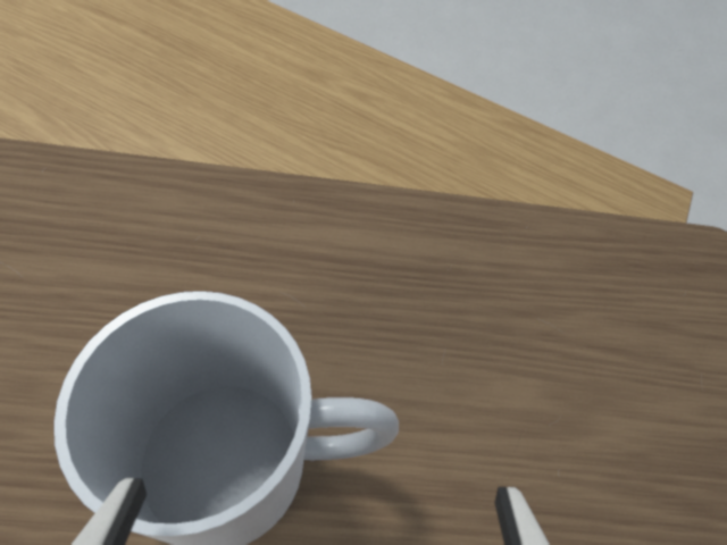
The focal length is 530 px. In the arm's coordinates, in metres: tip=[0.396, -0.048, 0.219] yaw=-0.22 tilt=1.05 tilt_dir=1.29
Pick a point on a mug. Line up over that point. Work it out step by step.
Mug: pixel (201, 418)
Going straight down, the gripper lands at: (305, 529)
Offset right in the image ~ -0.054 m
Offset up in the image ~ 0.046 m
Image right, in the arm's axes = (cos(yaw), sin(yaw)) = (cos(-0.22), sin(-0.22)) = (0.976, -0.218)
Image up, in the arm's axes = (-sin(yaw), cos(yaw)) = (0.218, 0.976)
Move = offset right * image right + offset up * image up = -0.054 * (0.976, -0.218) + 0.046 * (0.218, 0.976) = (-0.043, 0.057) m
Target = tip + move = (0.396, -0.048) + (-0.043, 0.057) = (0.353, 0.009) m
Distance to move = sqrt((-0.043)**2 + 0.057**2) = 0.071 m
Already lined up (within 0.02 m)? 0.071 >= 0.02, so no
